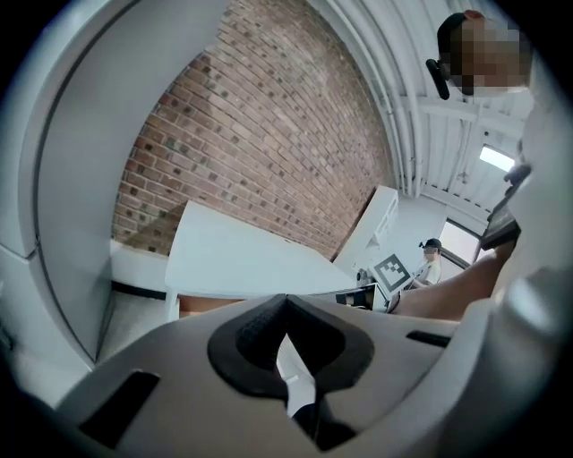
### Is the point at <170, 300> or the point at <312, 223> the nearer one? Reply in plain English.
The point at <170, 300>, I think.

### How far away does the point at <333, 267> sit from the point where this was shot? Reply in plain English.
That's 1115 millimeters.

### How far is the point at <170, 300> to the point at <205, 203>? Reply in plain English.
573 millimeters

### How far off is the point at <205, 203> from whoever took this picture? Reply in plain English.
710 millimeters, roughly.

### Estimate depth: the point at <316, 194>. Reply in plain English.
It's roughly 1147 millimeters from the lens.

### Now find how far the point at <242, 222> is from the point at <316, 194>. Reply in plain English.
The distance is about 673 millimeters.

